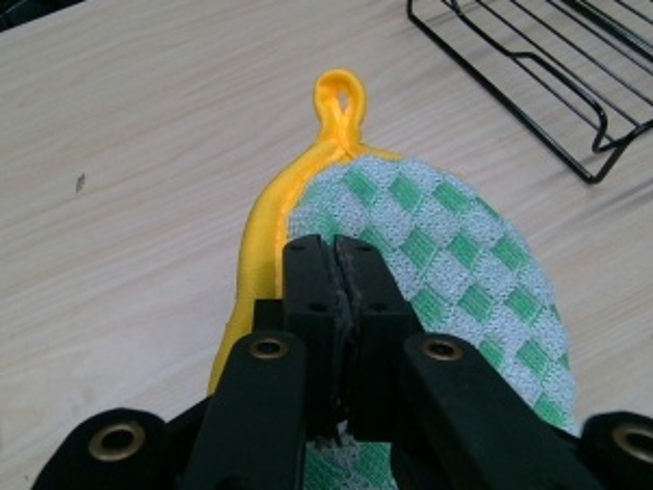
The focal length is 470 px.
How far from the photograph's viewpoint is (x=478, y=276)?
149 millimetres

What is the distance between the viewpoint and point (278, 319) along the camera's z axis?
8.8 cm

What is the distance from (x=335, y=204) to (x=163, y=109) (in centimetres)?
25.2

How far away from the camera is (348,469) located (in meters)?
0.09

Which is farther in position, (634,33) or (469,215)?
(634,33)

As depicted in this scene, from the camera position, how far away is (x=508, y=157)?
30.4 cm

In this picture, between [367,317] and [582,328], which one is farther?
[582,328]

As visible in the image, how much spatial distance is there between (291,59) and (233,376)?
33.9 centimetres

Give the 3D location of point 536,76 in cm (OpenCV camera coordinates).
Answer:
(14.3, -11.5, 33.6)

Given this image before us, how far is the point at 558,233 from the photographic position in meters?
0.28

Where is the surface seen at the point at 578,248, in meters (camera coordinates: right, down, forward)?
(0.138, 0.002, 0.270)

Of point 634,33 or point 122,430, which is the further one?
point 634,33

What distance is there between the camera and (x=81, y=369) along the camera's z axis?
24.6 centimetres

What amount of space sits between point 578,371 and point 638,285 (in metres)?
0.06

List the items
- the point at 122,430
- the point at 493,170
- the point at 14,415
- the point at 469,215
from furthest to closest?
the point at 493,170 → the point at 14,415 → the point at 469,215 → the point at 122,430

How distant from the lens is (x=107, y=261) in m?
0.28

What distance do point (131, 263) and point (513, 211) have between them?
229 mm

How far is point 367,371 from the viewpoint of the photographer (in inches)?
3.20

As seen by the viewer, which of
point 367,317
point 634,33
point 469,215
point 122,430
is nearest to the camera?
point 122,430

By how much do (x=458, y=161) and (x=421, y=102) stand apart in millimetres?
56

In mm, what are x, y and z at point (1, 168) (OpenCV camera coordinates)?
(-238, -57, 324)

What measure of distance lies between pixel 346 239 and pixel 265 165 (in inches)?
8.12

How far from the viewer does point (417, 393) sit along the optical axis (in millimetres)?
68
